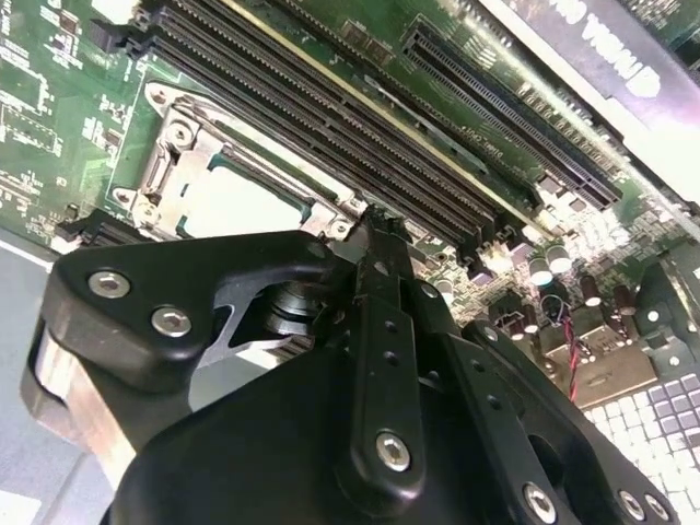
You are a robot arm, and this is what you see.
Work out how far pixel [338, 466] is from the camera's viewpoint. Use a full sentence.
Seen from the camera, pixel [338, 466] lies at a depth of 0.062 meters.
Work out how far pixel [121, 300] is from the camera's viewpoint. Use a full sentence.
Seen from the camera, pixel [121, 300] lies at a depth of 0.069 meters.
Work out how far pixel [663, 22] is from the camera's viewpoint. Use a full sentence.
Seen from the camera, pixel [663, 22] lies at a depth of 0.117 meters.
Work out how far the cpu at [235, 201] is from the camera's viewpoint. Use a full sentence.
Seen from the camera, the cpu at [235, 201] lies at a depth of 0.170 meters.
Work out how far the cover at [174, 165] is from the camera's viewpoint. Use a full sentence.
Seen from the camera, the cover at [174, 165] lies at a depth of 0.164 meters.
